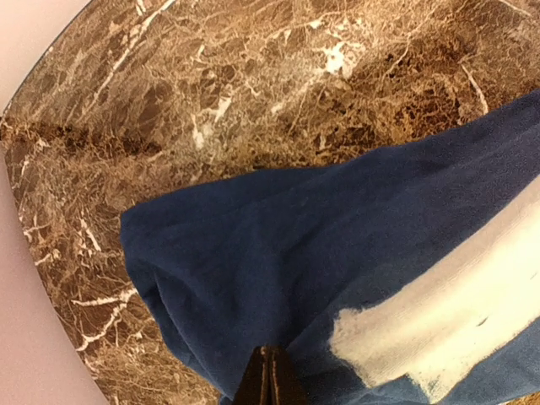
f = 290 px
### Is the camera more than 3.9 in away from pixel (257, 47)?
yes

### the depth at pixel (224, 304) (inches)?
6.3 in from the camera.

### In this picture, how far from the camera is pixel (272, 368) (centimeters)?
It's 7.6 cm away.

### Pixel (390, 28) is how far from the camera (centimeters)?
Estimated at 17.0 cm.

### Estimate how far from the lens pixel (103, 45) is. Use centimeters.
Close to 23.4 cm.

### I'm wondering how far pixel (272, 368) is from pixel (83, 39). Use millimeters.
Looks like 349 mm.

